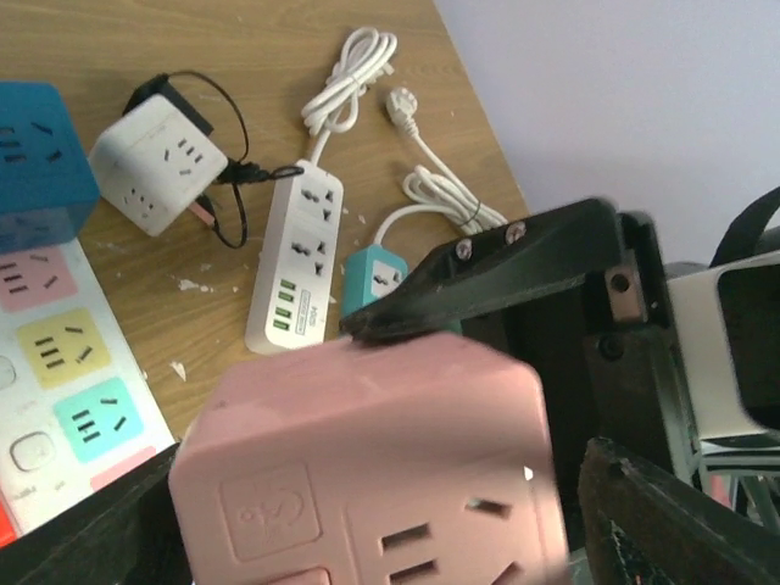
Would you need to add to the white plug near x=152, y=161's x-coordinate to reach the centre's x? yes
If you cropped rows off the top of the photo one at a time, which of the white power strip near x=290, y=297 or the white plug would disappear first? the white plug
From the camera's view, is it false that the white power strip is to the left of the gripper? no
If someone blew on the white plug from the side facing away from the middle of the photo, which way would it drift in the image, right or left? right
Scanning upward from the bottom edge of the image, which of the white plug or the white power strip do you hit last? the white plug
